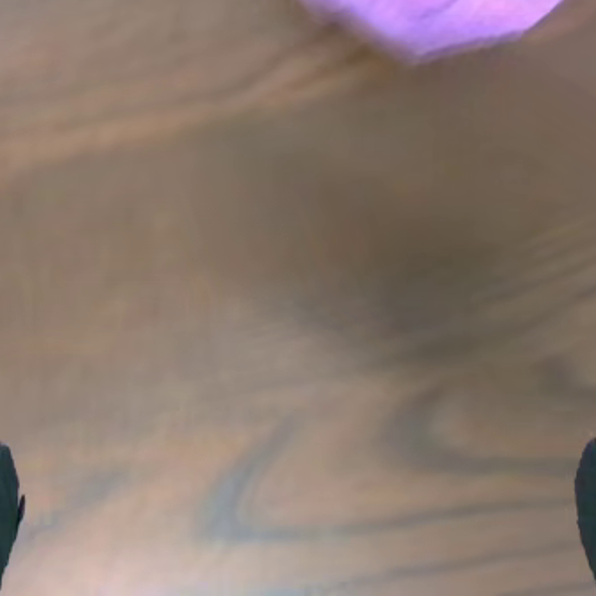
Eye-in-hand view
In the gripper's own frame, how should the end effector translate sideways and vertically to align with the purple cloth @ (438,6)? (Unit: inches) right by 3.2 / up by 2.9
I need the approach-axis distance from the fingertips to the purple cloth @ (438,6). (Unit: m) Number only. 0.277
